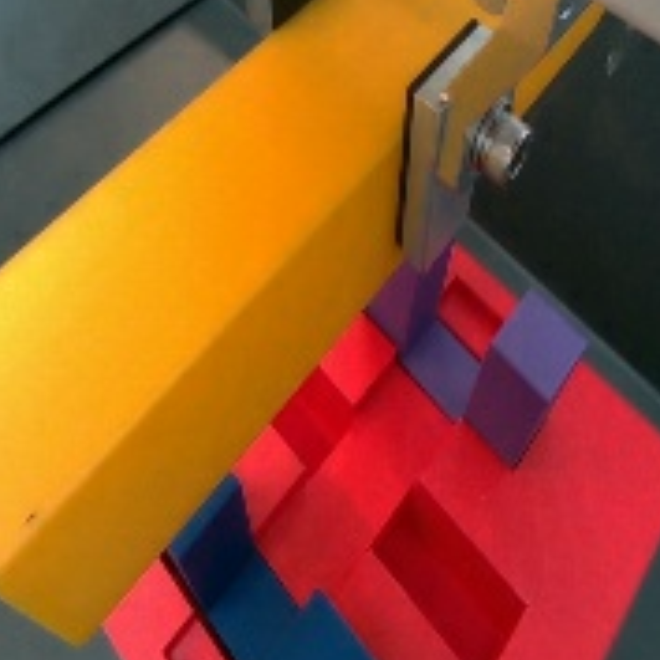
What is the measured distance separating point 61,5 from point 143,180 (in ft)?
1.340

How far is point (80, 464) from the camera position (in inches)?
3.32

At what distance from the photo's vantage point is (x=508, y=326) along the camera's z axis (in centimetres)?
24.8

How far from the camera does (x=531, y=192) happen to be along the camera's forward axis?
36.2 cm

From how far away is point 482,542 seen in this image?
0.872ft

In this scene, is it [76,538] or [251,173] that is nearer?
[76,538]

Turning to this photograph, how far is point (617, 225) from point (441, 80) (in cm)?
26.6

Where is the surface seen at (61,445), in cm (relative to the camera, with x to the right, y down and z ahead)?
(-3.9, 1.3, 8.5)

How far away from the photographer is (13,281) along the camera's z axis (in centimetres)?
9.7

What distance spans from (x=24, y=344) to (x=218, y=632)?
7.72 inches

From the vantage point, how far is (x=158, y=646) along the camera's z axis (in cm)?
24.6

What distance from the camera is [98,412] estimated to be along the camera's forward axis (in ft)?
0.288

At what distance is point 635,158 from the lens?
0.305 metres

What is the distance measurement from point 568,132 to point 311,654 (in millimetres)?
254

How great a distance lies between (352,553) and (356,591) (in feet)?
0.059

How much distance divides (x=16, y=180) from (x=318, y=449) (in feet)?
0.884

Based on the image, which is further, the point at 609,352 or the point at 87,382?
the point at 609,352

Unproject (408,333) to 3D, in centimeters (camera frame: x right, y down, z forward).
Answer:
(4.0, 0.1, 29.6)

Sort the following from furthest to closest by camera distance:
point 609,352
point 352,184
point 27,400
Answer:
1. point 609,352
2. point 352,184
3. point 27,400

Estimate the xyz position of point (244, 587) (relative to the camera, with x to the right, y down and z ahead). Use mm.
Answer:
(-38, 87, 266)

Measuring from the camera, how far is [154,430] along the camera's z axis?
3.62 inches

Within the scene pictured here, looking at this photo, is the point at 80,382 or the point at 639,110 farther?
the point at 639,110

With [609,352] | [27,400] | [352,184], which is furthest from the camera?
[609,352]
